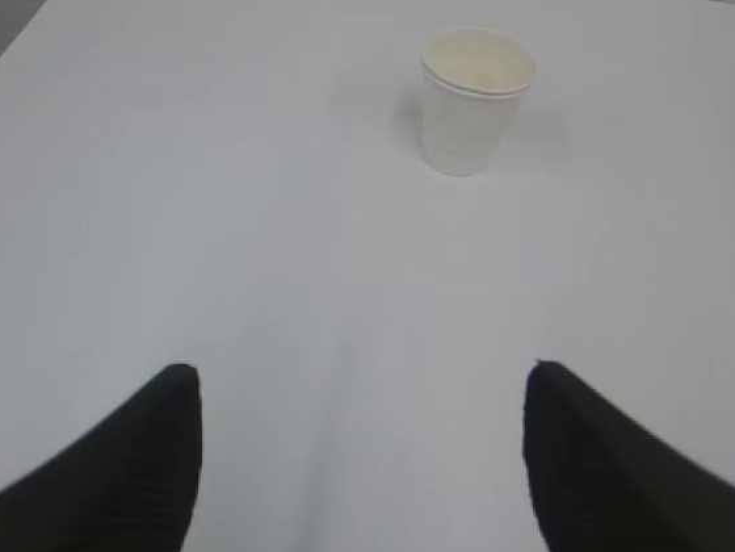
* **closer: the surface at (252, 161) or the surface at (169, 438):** The surface at (169, 438)
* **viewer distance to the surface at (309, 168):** 47.8 centimeters
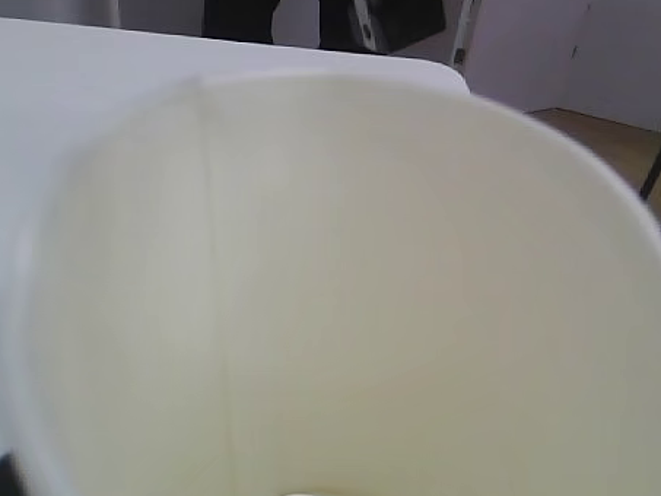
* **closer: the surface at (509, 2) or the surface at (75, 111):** The surface at (75, 111)
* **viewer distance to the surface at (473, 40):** 206.2 centimeters
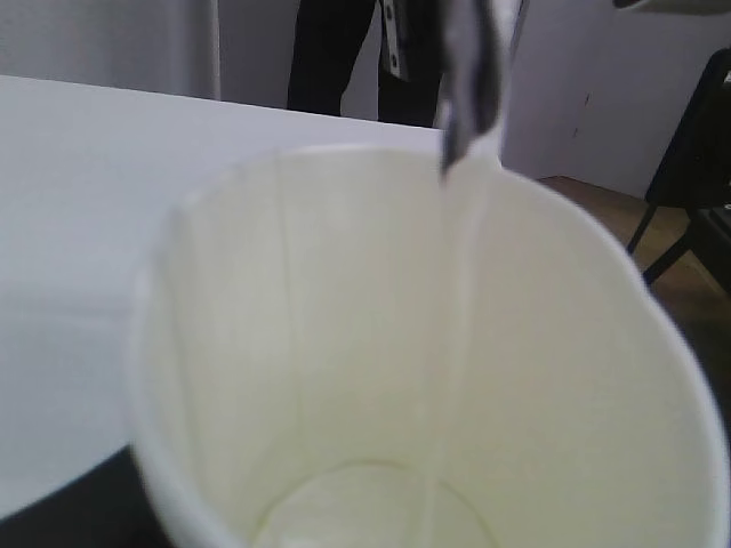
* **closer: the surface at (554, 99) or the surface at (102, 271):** The surface at (102, 271)
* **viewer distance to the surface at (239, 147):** 46.1 centimeters
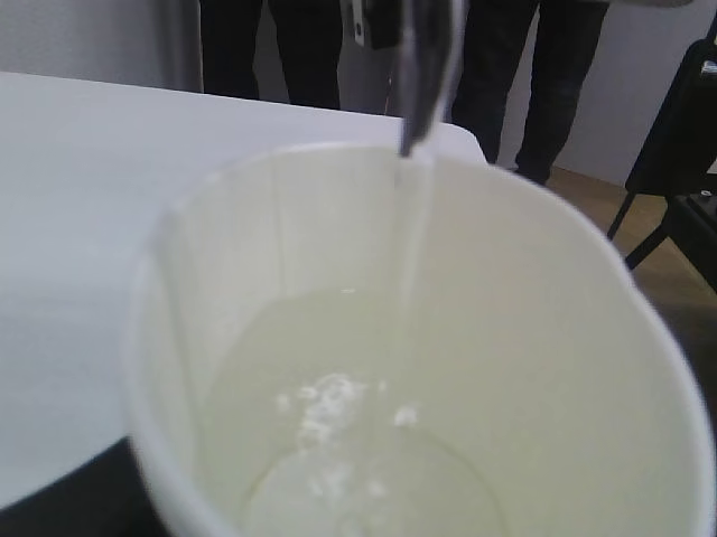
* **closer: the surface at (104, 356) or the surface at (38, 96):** The surface at (104, 356)
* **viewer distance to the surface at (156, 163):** 40.9 centimeters
